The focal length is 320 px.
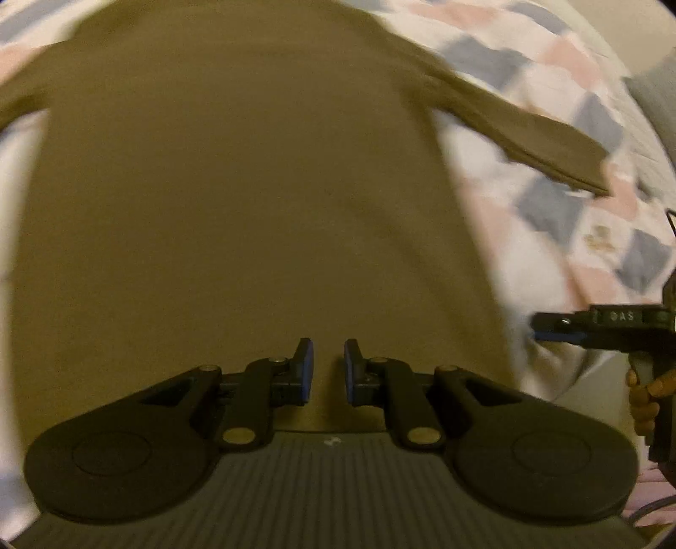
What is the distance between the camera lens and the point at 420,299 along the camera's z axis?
0.214 metres

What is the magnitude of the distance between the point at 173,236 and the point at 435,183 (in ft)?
0.668

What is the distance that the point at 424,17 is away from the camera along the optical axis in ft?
1.304

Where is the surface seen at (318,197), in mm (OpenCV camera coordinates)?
(-10, -50, 210)

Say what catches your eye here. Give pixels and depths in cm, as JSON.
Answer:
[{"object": "olive-brown shirt", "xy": [237, 178], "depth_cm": 19.3}, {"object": "patchwork bedspread", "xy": [562, 76], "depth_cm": 37.1}]

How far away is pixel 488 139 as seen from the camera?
32.3 centimetres

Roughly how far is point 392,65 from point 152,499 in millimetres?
367

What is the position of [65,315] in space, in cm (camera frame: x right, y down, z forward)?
(-15.1, 2.5, 12.9)

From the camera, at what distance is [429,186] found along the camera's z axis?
245 millimetres

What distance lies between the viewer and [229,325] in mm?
167

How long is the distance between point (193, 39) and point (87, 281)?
0.244 meters

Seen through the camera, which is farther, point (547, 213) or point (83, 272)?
point (547, 213)

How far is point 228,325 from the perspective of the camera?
166 millimetres

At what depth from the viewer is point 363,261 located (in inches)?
8.15

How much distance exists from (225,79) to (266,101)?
4.5 cm

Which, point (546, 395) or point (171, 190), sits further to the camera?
point (546, 395)

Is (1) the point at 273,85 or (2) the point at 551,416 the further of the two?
(1) the point at 273,85

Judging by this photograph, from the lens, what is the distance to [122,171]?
0.539 ft
